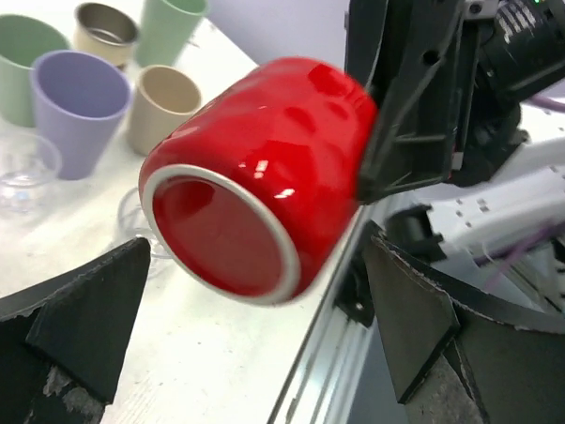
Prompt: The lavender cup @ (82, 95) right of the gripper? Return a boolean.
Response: false

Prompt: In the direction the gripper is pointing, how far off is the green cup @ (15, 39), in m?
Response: Around 0.306 m to go.

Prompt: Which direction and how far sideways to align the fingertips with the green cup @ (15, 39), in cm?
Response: Maybe 26.5 cm to the left.

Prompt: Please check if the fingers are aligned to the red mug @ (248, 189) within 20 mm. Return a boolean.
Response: false

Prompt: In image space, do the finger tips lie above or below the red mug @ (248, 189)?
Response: The finger tips appear below the red mug @ (248, 189) in the photo.

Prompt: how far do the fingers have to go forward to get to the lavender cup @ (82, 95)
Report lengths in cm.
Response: Roughly 26.8 cm ahead of the tips.

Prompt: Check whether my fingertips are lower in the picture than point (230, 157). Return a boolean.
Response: True.

